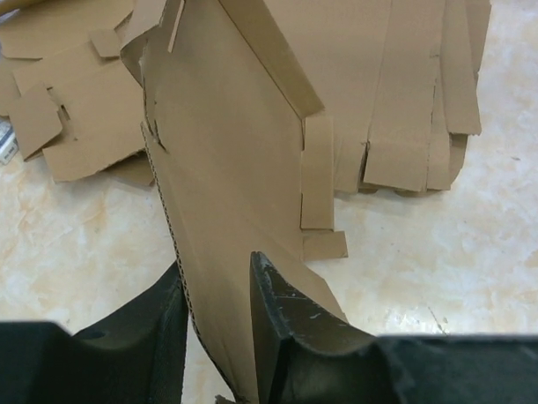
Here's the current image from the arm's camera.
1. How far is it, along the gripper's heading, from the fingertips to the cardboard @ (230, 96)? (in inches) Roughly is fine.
About 6 in, forward only.
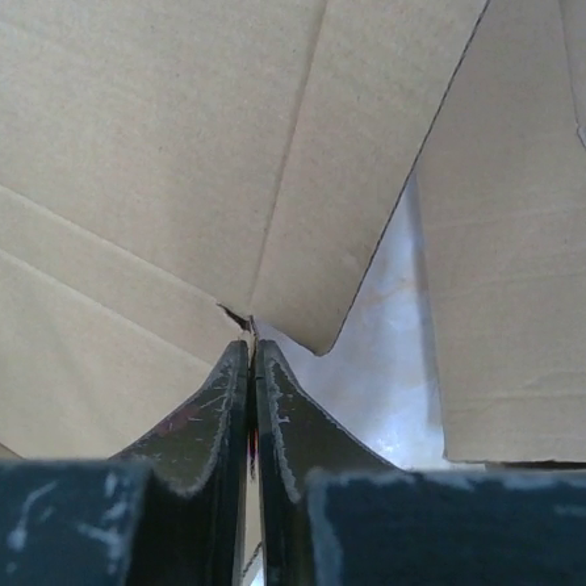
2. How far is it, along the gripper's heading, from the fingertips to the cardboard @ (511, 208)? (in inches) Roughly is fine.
About 3 in, forward only.
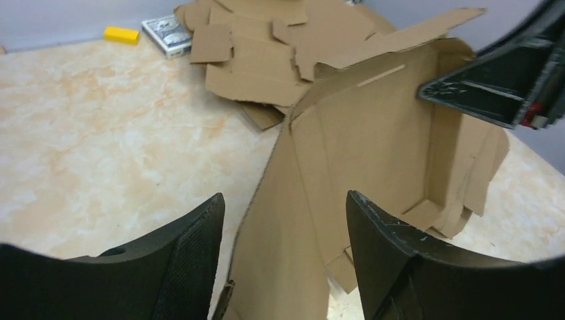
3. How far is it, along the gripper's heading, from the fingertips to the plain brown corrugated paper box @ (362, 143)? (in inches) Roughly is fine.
About 4 in, forward only.
